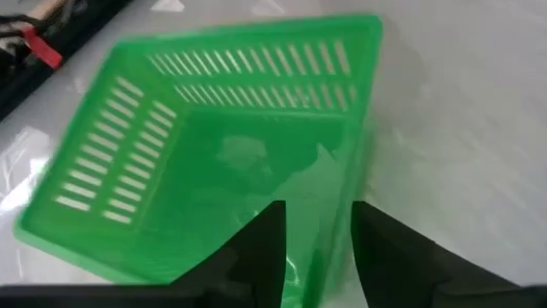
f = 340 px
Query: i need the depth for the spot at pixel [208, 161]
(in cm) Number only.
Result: 19.3
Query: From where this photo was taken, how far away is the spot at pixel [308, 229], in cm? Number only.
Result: 14.9
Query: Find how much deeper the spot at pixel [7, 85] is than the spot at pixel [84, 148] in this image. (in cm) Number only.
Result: 16.5
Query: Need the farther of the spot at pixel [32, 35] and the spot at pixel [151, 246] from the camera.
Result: spot at pixel [32, 35]
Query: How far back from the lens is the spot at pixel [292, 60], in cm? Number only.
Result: 14.6
